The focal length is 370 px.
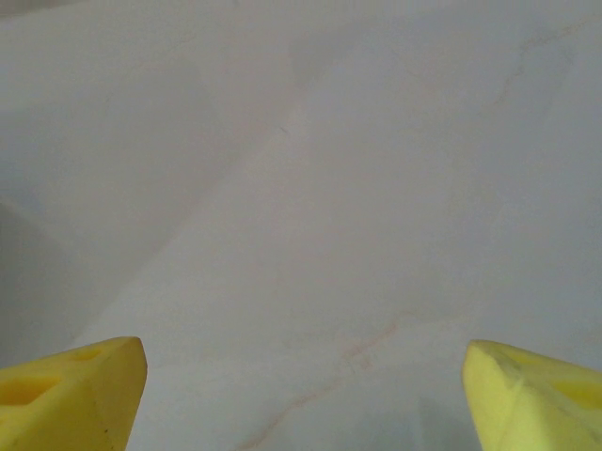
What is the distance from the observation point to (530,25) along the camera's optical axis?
0.234m

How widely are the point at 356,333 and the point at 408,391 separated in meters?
0.029

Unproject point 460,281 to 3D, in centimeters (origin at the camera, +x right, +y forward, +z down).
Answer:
(6.9, 15.7, 2.4)

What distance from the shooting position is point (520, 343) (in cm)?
14.1

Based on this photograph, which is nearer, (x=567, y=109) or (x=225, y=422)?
(x=225, y=422)

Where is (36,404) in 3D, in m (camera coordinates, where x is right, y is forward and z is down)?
(-0.044, 0.062, 0.030)

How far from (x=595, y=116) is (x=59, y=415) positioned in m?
0.248

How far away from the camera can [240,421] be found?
0.470 feet

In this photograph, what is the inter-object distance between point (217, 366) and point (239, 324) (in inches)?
0.77

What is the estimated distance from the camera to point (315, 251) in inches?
6.94

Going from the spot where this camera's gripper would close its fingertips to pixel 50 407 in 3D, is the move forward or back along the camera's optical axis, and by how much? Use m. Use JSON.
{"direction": "back", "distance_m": 0.032}

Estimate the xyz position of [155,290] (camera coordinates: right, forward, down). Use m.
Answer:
(-0.070, 0.179, 0.032)

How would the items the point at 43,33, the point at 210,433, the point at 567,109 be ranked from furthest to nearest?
1. the point at 43,33
2. the point at 567,109
3. the point at 210,433

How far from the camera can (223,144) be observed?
224 mm

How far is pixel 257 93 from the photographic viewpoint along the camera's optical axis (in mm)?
243

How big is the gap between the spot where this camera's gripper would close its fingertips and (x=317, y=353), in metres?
0.061

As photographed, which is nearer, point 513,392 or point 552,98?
point 513,392

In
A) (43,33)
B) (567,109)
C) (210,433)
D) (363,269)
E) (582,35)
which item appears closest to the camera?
(210,433)

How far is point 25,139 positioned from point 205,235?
0.576 feet

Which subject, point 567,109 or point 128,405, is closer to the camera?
point 128,405

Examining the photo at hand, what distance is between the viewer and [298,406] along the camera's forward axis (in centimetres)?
14.3

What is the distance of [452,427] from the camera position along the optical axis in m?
0.131

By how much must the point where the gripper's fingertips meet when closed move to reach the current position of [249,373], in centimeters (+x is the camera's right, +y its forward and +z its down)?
(-2.2, 5.8, 2.8)

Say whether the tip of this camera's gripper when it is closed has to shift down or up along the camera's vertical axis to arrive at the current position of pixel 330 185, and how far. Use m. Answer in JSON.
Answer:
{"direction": "up", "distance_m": 0.055}

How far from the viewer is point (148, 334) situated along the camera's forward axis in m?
0.168

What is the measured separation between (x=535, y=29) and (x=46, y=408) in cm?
29.9

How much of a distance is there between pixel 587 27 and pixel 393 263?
0.200 m
